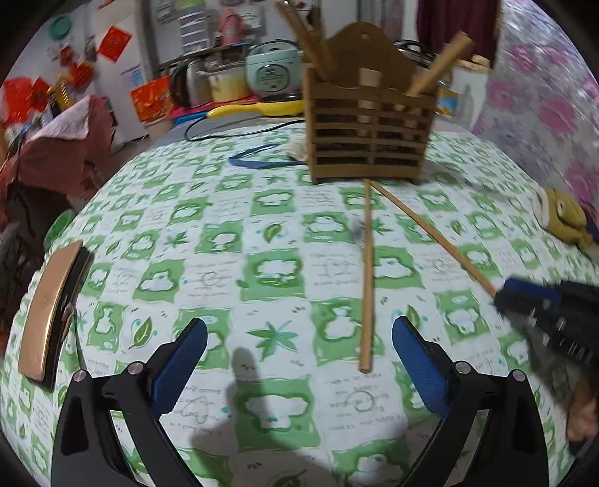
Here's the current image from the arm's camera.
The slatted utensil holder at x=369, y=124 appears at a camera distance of 8.1 inches.
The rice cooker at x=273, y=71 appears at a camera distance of 22.8 inches.
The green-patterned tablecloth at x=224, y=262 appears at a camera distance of 7.0 inches.
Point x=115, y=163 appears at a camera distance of 60.0 inches.
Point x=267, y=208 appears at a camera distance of 8.8 inches.
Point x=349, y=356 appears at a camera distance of 5.0 inches.
